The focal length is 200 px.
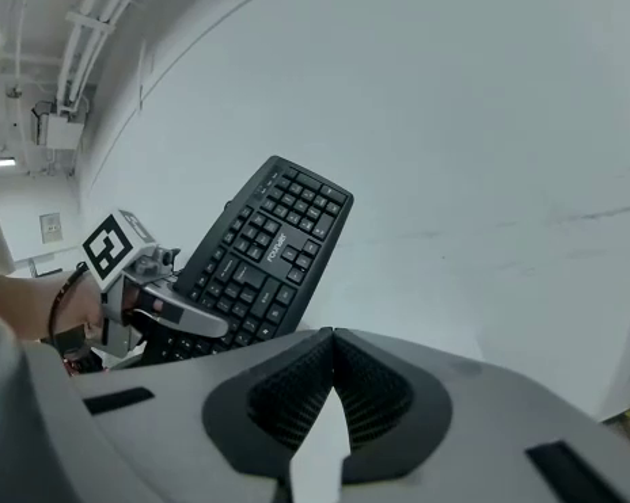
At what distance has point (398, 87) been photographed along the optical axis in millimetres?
409

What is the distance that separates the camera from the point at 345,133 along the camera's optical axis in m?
0.499

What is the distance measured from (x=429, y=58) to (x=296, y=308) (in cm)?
65.6

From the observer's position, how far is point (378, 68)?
41.6 centimetres

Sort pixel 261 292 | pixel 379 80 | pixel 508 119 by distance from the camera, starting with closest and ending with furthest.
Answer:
1. pixel 261 292
2. pixel 508 119
3. pixel 379 80

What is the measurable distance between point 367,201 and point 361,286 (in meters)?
0.241

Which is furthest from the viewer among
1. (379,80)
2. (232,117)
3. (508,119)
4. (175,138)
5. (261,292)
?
(175,138)

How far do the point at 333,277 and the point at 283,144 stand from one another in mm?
437

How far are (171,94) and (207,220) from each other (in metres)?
0.717

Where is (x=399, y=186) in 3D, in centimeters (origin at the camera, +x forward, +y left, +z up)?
(47.0, -21.2, 16.2)

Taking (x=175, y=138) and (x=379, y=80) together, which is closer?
(x=379, y=80)

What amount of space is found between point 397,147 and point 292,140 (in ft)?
1.011

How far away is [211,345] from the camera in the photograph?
0.700 ft

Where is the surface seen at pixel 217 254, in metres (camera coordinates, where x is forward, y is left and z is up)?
(0.240, 0.118, -0.004)

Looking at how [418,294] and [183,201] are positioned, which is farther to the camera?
[183,201]

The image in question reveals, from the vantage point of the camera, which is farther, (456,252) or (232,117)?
(232,117)

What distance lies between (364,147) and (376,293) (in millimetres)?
404

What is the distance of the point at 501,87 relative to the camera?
292mm

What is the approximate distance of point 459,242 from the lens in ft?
1.417

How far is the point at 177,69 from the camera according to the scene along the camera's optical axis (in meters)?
0.722

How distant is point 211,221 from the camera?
0.789 m

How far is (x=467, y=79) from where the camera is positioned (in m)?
0.327

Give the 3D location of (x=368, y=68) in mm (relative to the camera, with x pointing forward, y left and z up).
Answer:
(426, -139, 502)
